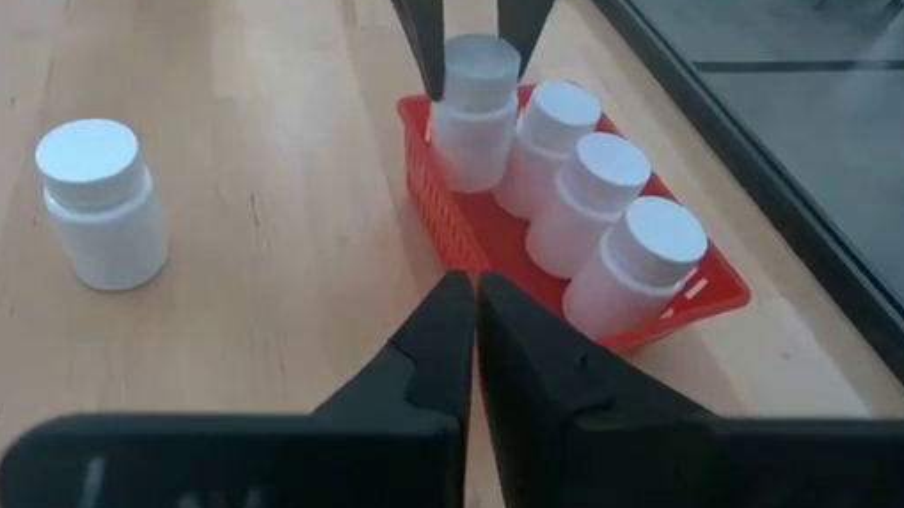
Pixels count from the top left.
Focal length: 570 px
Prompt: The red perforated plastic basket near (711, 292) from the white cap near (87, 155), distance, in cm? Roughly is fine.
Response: approx. 26 centimetres

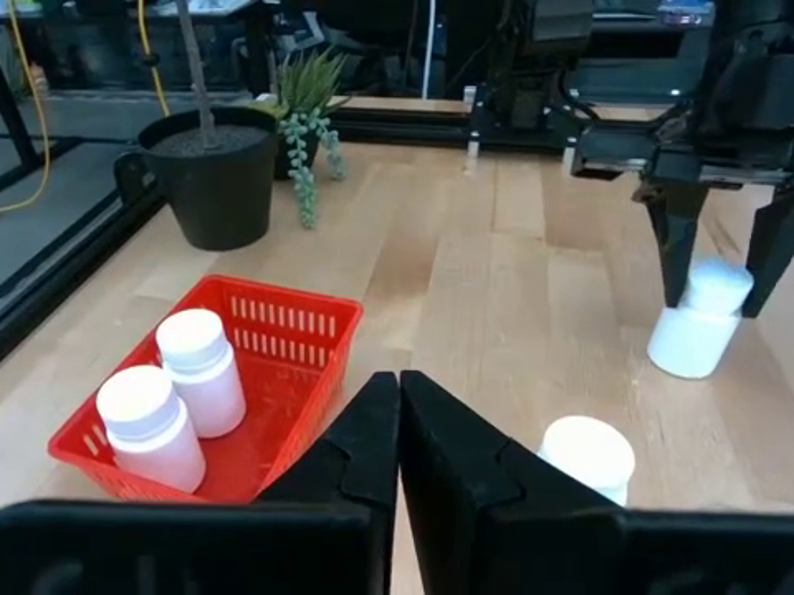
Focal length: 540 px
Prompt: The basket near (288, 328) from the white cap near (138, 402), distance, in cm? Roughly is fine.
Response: approx. 12 centimetres

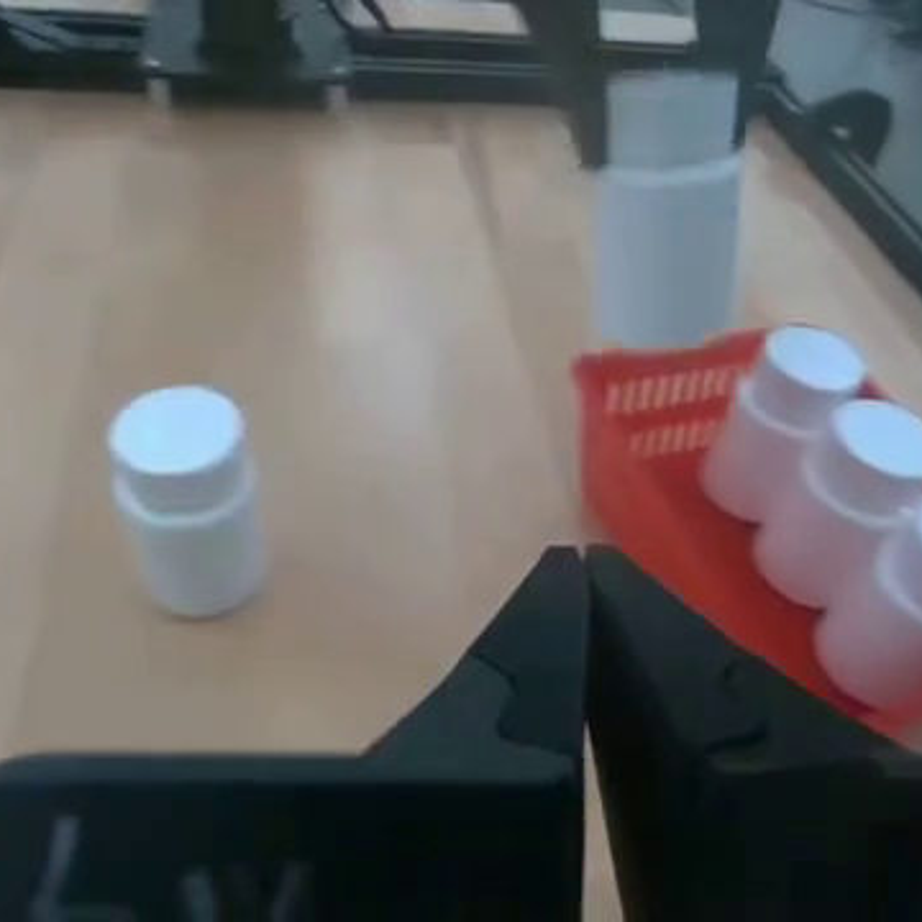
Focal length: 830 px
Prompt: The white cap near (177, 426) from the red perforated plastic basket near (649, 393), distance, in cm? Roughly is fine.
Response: approx. 17 centimetres

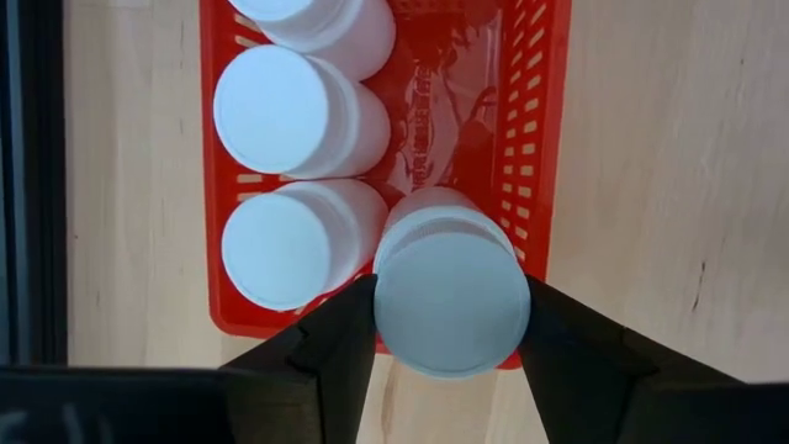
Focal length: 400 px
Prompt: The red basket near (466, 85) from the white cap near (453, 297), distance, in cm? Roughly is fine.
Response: approx. 11 centimetres

